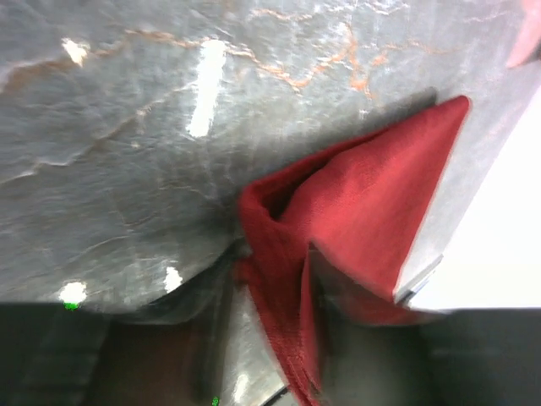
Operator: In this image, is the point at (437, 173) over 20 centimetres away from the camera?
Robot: Yep
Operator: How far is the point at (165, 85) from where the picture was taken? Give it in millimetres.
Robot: 97 millimetres
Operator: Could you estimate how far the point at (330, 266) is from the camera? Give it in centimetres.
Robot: 11.1 centimetres
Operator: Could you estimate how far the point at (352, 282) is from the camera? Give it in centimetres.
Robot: 9.7 centimetres
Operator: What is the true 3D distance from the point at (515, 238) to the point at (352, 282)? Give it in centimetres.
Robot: 75.0 centimetres
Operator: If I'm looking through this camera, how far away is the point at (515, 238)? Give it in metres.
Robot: 0.677 metres
